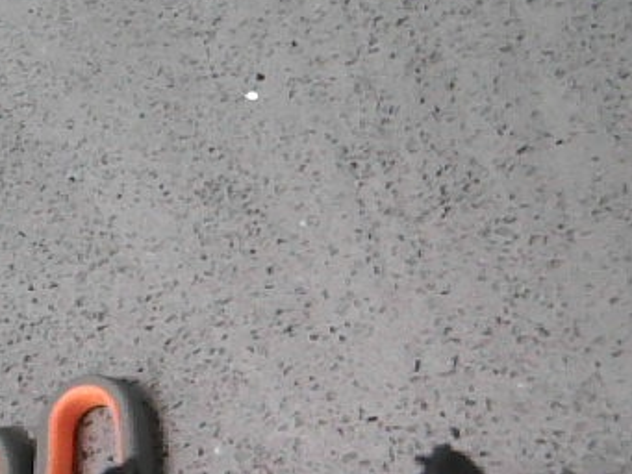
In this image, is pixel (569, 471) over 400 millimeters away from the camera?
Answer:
No.
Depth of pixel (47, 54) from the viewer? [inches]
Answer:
I'd estimate 14.7 inches.
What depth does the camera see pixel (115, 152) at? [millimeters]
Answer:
About 322 millimeters.
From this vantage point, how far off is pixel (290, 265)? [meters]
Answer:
The depth is 0.265 meters.
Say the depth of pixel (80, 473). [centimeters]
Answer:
It's 24.9 centimeters away.
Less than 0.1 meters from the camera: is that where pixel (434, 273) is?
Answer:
No.
